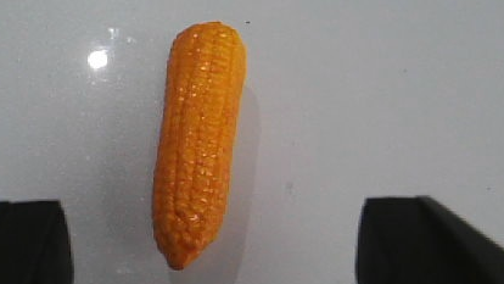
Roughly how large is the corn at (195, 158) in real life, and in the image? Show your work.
True span ≈ 13.2 cm
Edge pixels: (183, 267), (212, 22)
Apparent span = √((212 - 183)² + (267 - 22)²) = 247 px
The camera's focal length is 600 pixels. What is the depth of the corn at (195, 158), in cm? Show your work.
Distance = focal length · true span / apparent span = 600 · 13.2 / 247 = 32.1 cm
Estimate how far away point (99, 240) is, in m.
0.322
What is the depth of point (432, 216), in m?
0.103
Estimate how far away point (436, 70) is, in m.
0.367
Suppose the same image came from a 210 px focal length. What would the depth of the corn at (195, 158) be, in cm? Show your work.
Distance = focal length · true span / apparent span = 210 · 13.2 / 247 = 11.2 cm
